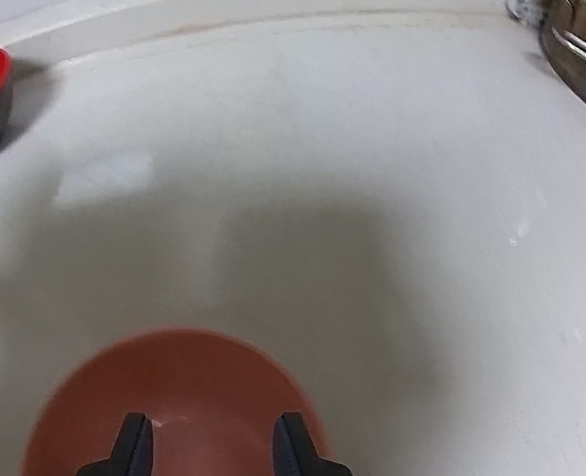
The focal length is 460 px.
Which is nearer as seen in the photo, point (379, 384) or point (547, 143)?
point (379, 384)

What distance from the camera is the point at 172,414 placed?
195mm

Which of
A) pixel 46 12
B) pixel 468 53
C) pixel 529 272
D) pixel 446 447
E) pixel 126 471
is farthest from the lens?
pixel 468 53

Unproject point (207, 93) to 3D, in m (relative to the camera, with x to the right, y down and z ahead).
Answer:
(-0.064, -0.116, 0.349)

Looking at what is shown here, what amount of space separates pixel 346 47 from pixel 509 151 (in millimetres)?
167

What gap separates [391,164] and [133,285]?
0.190m

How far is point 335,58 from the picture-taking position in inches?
14.98

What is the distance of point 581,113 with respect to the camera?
0.377 m

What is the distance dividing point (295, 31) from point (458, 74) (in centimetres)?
15.4

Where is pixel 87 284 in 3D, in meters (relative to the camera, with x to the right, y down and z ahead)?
(-0.123, 0.026, 0.254)

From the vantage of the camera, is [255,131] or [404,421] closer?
[404,421]

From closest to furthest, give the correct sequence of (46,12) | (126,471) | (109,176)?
(126,471), (109,176), (46,12)

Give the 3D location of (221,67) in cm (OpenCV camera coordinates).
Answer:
(-5.6, -14.7, 36.8)

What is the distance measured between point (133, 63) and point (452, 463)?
39.1cm

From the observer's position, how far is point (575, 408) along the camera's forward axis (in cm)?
22.7

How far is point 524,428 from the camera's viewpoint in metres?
0.220

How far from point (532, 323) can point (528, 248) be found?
55mm

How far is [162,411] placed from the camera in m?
0.194

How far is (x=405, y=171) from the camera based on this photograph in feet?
1.024

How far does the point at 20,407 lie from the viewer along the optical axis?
0.210m

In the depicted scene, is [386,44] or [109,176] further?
[386,44]

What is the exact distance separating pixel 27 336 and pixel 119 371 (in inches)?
3.90

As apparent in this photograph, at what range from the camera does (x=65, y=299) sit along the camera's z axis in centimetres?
24.8
